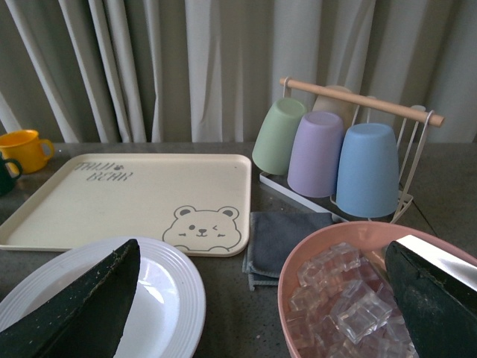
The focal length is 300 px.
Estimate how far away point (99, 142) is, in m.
0.720
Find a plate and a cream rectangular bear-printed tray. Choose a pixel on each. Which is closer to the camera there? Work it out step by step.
Plate: pixel (165, 324), depth ≈ 31.3 cm
Cream rectangular bear-printed tray: pixel (184, 201), depth ≈ 50.4 cm
Comparison: 31.3 < 50.4
Closer: plate
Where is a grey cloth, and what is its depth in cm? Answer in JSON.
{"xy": [276, 231], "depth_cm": 41.9}
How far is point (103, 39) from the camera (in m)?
0.565
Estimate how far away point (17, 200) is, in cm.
52.6
